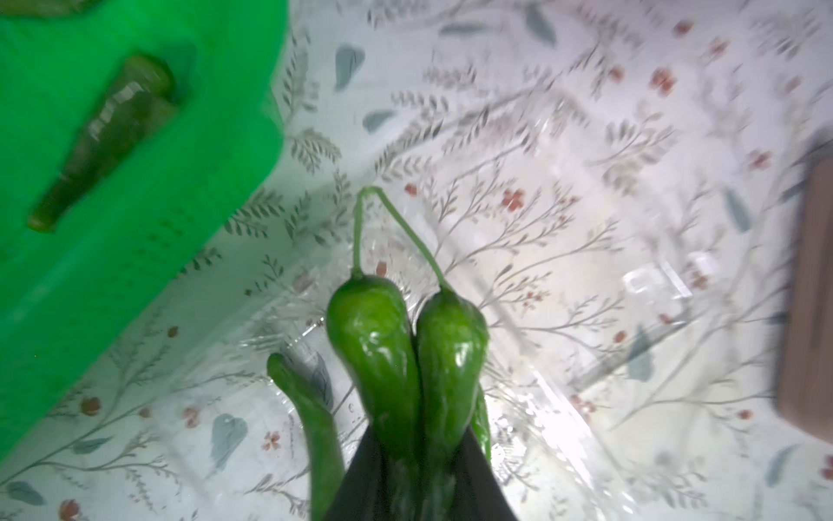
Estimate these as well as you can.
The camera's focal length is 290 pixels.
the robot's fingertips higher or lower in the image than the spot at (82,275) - Lower
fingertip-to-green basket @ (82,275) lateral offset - Left: 10 centimeters
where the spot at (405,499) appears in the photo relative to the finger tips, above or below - Below
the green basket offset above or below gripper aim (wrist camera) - Up: 5 centimeters
